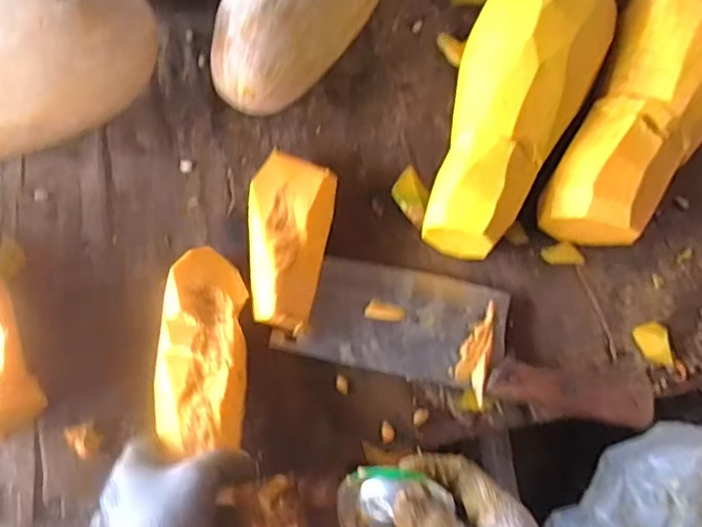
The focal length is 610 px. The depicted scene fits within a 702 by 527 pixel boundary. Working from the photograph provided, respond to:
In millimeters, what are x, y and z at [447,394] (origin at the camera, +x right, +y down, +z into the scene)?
(76, 108, 510)

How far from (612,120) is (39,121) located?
18.64 inches

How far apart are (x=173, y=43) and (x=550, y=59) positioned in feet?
1.224

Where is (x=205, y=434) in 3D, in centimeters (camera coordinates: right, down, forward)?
(-10.4, 12.2, 42.1)

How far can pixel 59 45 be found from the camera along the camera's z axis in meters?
0.466

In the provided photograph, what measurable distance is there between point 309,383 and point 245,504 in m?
0.142

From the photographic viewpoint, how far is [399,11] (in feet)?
2.250

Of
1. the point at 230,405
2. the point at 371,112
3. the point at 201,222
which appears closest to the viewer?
the point at 230,405

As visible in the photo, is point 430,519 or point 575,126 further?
point 575,126

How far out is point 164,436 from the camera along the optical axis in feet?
1.392

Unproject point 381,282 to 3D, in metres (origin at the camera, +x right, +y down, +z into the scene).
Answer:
(0.024, 0.017, 0.549)

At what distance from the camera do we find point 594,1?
1.802ft

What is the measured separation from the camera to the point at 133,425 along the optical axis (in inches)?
18.26

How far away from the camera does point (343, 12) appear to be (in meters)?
0.566

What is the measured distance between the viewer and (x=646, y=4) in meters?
0.583

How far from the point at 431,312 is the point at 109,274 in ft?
0.931

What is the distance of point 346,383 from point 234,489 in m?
0.155

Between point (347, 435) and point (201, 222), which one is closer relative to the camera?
point (347, 435)

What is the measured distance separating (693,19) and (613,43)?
0.059m

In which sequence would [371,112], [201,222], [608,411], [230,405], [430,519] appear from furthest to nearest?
1. [371,112]
2. [201,222]
3. [608,411]
4. [230,405]
5. [430,519]

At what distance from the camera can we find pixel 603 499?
45.4 centimetres

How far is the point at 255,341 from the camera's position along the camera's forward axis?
50.3cm

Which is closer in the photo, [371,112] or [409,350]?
[409,350]
